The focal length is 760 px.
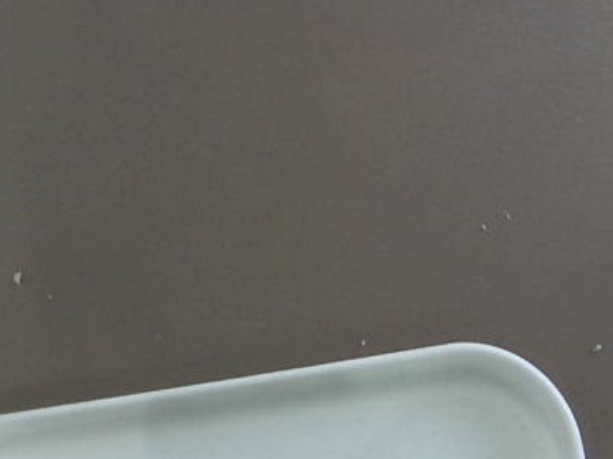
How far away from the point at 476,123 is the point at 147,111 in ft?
0.405

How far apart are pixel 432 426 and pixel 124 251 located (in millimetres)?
126

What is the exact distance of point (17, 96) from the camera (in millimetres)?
309

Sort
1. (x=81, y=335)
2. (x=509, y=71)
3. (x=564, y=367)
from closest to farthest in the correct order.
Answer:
(x=564, y=367) → (x=509, y=71) → (x=81, y=335)

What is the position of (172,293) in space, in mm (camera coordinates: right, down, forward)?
(-47, 22, 279)

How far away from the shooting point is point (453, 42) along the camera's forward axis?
26.9 cm

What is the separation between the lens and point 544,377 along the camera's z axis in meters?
0.235

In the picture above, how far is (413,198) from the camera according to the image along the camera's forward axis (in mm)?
263

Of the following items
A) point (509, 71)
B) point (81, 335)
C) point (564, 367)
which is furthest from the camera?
point (81, 335)

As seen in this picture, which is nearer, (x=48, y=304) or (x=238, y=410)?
(x=238, y=410)

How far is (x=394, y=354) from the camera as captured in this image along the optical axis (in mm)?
249

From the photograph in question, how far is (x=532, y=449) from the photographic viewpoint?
0.781 ft

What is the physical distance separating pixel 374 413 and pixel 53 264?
0.428ft

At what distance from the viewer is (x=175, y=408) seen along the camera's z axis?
26.9cm

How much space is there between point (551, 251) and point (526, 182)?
2.5cm

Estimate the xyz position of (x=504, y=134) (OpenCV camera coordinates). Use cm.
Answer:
(6.9, -3.3, 25.9)

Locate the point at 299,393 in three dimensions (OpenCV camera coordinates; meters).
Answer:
(-0.002, 0.055, 0.259)

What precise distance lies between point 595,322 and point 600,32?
0.101 metres

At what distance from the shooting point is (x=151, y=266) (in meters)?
0.283

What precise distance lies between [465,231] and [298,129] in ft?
0.234

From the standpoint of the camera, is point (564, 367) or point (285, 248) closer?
point (564, 367)

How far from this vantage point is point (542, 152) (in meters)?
0.254

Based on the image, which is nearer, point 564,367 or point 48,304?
point 564,367
